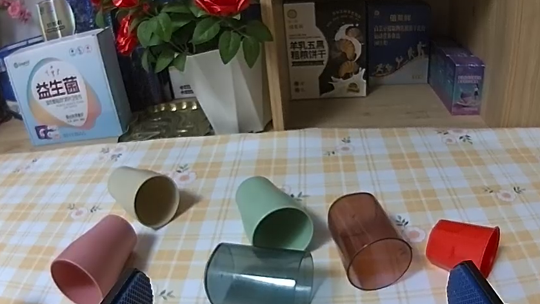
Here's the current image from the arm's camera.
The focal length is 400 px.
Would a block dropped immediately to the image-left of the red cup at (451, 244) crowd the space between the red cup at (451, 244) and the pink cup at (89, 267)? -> Yes.
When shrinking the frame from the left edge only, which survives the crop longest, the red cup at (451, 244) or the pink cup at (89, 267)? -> The red cup.
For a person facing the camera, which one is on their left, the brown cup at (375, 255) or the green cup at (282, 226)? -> The brown cup.
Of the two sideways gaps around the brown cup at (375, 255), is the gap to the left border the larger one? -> Yes.
